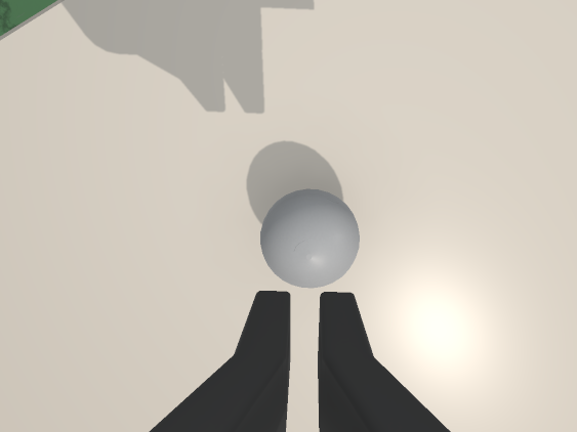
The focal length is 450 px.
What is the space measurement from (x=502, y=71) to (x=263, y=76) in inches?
3.79

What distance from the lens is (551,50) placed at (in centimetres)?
17.1

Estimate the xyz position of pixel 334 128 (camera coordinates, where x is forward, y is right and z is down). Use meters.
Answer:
(0.186, 0.019, -0.037)

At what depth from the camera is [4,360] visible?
23.0cm

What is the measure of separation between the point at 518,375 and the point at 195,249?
16.9cm

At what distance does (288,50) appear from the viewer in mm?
178

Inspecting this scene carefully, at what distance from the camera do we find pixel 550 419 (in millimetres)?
221

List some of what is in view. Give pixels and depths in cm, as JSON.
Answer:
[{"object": "ball", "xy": [310, 239], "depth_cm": 16.0}]

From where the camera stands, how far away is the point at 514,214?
0.628 ft

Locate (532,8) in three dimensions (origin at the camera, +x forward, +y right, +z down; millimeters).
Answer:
(168, 95, -80)

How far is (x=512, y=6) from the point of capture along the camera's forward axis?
0.168m

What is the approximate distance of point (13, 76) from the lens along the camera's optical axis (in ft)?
0.620

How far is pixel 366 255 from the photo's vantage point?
0.201m
